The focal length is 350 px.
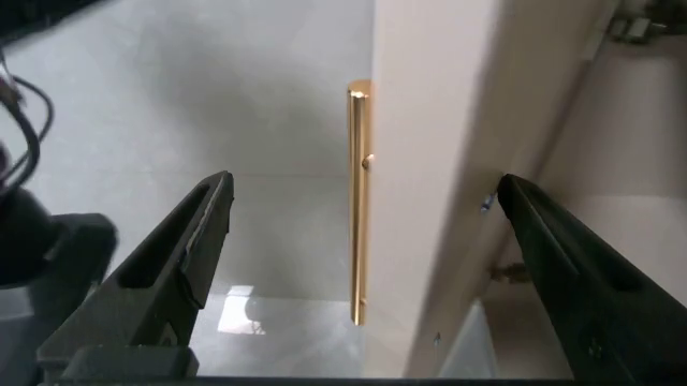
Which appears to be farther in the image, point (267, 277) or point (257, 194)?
point (267, 277)

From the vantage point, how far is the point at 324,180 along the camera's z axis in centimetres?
58.0

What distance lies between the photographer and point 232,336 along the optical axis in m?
0.834

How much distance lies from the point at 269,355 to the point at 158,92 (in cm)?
59.2

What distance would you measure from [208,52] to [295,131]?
0.157 m

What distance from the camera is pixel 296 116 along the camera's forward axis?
50.4cm

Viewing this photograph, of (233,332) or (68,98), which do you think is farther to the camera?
(233,332)

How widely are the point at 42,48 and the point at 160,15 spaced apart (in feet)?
0.637

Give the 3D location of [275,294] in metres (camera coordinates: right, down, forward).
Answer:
(-0.167, 0.241, 0.848)

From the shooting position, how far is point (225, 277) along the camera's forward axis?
0.827 m

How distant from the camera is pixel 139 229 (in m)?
0.738

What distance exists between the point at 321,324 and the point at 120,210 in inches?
19.66

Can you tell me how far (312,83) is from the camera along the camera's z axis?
0.466m

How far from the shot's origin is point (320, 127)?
51.1cm

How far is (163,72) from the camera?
1.585 feet

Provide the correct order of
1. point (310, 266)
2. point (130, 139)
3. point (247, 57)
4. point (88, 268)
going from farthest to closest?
point (310, 266) → point (130, 139) → point (247, 57) → point (88, 268)

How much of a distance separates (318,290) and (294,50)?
21.43 inches

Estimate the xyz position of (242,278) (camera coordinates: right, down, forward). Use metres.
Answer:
(-0.241, 0.196, 0.823)

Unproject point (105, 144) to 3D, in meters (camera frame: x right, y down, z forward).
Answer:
(-0.404, -0.088, 0.582)

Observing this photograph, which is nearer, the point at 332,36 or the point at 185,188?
the point at 332,36

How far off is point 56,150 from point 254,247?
1.291 ft

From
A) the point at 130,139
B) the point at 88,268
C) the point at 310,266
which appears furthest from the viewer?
the point at 310,266

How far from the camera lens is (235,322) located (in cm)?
85.7
